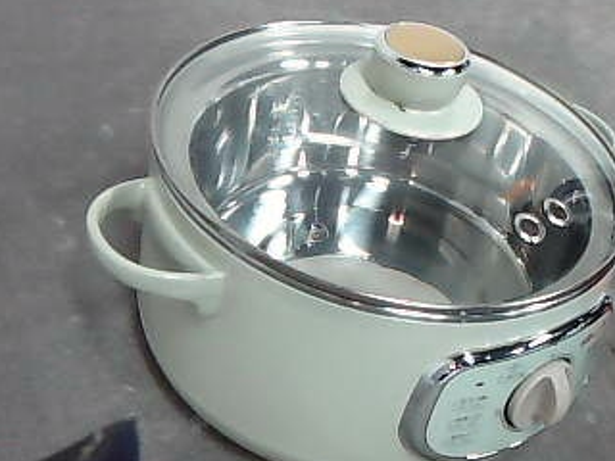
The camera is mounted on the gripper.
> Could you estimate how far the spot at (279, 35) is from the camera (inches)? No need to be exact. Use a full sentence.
From where the picture was taken, the spot at (279, 35) is about 20 in away.
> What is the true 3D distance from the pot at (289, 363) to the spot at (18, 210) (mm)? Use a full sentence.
The distance from the pot at (289, 363) to the spot at (18, 210) is 273 mm.
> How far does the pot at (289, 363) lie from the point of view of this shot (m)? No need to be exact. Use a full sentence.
The distance between the lens and the pot at (289, 363) is 0.37 m.
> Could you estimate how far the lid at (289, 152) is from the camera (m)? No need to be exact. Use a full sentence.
The z-distance from the camera to the lid at (289, 152) is 0.51 m.
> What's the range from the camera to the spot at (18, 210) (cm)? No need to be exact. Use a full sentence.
Looking through the camera, the spot at (18, 210) is about 58 cm away.
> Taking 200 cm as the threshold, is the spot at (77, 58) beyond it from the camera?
no
